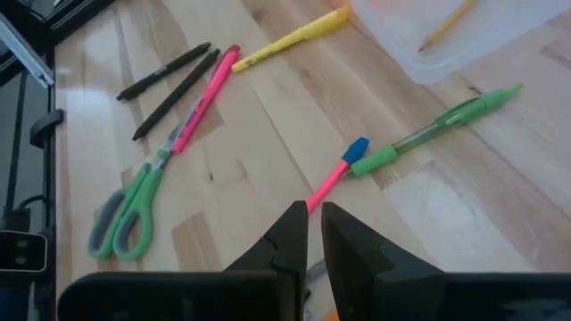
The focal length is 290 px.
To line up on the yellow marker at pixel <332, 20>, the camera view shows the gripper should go up.
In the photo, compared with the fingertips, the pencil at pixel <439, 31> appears higher.
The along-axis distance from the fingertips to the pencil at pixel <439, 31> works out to 178 mm.
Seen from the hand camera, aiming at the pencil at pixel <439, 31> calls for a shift up.
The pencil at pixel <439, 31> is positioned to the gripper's right.
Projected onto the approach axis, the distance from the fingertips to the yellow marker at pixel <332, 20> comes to 230 mm.
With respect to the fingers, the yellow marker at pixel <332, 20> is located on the right.
